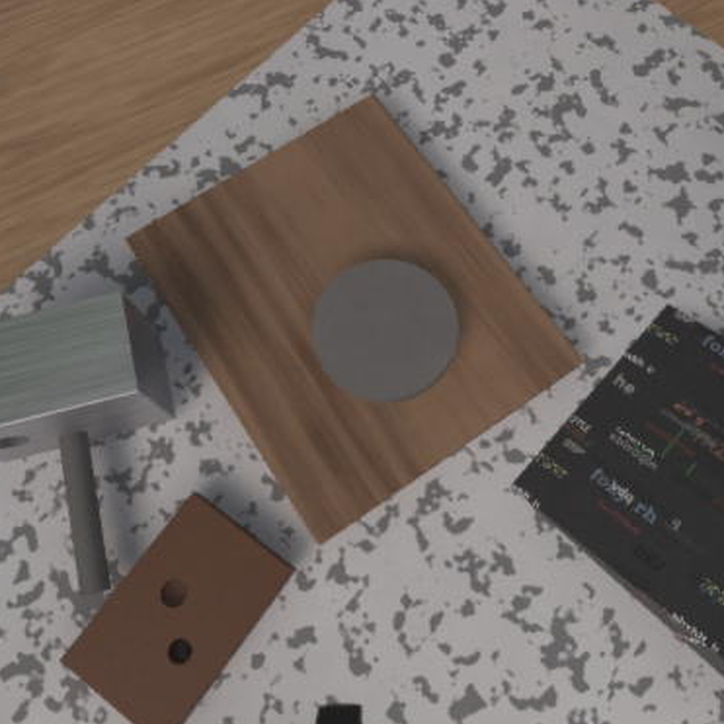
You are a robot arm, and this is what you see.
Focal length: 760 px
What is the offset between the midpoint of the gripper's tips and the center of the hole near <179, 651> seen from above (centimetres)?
9
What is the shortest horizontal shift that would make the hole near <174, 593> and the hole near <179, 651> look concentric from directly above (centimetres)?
2
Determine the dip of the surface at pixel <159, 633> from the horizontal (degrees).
0
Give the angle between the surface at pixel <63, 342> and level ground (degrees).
0
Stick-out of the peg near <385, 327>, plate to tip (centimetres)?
1
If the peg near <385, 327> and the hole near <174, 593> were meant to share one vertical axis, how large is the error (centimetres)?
12
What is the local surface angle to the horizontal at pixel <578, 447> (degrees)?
16
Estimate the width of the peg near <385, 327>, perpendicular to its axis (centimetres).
5
